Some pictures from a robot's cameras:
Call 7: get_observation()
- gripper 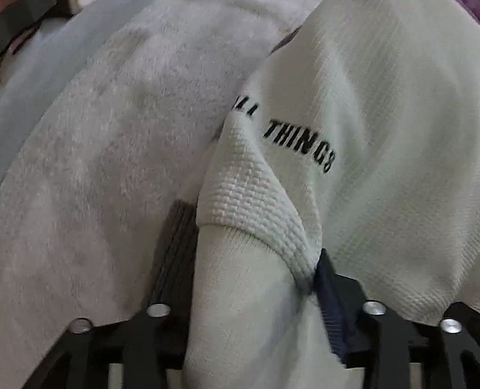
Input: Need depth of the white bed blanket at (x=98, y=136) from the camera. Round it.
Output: 22 centimetres
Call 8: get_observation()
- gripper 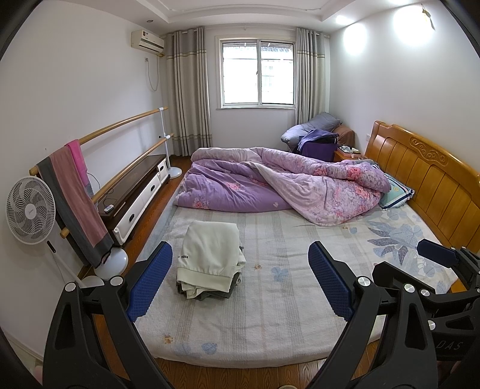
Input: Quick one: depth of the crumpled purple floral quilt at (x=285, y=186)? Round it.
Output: 125 centimetres
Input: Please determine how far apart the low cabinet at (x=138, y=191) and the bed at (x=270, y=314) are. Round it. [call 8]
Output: 186 centimetres
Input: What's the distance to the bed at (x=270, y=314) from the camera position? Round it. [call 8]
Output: 63 centimetres
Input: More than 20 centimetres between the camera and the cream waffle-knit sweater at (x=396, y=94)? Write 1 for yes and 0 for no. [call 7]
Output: 0
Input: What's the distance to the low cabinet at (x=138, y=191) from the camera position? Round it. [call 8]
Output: 186 centimetres
